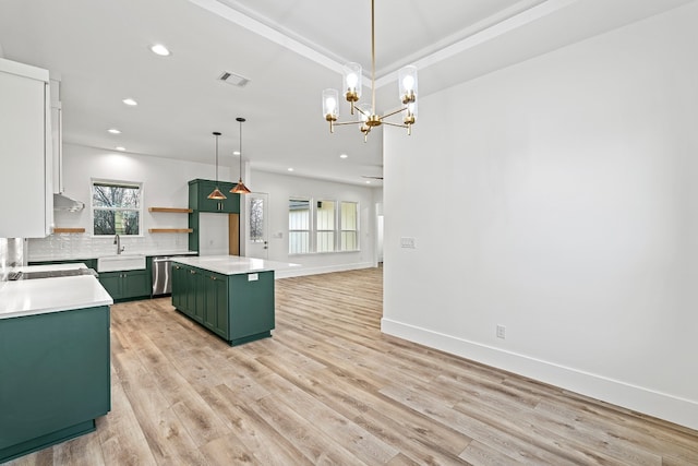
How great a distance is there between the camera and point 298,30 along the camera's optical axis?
2734mm

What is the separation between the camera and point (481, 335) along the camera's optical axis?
10.6 ft

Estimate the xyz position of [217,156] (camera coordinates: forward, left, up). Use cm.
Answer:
(678, 271, 158)

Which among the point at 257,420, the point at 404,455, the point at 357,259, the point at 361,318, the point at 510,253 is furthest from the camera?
the point at 357,259

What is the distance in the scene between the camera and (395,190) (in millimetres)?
4008

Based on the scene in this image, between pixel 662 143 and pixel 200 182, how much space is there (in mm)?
6796

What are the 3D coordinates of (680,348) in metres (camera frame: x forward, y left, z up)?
(2.24, -2.26, -0.79)

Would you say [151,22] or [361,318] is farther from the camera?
[361,318]

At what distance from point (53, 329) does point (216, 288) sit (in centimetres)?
188

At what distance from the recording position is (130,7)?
7.35ft

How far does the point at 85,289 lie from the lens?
8.15ft

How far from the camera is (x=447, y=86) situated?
11.4 feet

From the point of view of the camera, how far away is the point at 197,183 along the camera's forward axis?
6.68m

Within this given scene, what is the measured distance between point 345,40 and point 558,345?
320cm

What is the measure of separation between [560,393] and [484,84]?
2819mm

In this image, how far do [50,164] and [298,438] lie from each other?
97.2 inches

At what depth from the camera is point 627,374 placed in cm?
244

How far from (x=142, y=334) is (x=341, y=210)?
6.99 meters

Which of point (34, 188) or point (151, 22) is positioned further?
point (151, 22)

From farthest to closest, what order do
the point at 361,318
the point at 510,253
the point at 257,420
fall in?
the point at 361,318
the point at 510,253
the point at 257,420

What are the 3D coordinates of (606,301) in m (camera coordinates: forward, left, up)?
(2.53, -1.98, -0.53)

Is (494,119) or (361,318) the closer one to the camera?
(494,119)

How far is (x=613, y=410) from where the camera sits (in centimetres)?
239
